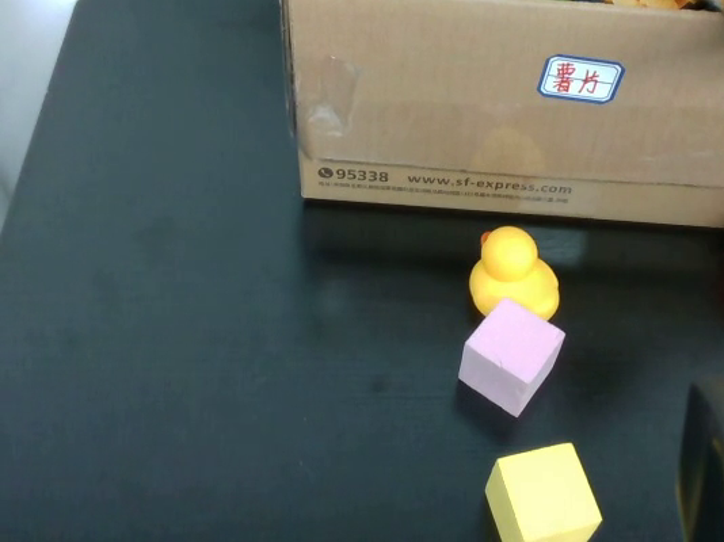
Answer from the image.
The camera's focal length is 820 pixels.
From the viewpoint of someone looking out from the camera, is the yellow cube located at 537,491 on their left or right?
Right
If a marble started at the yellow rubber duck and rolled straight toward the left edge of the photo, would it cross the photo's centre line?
Yes
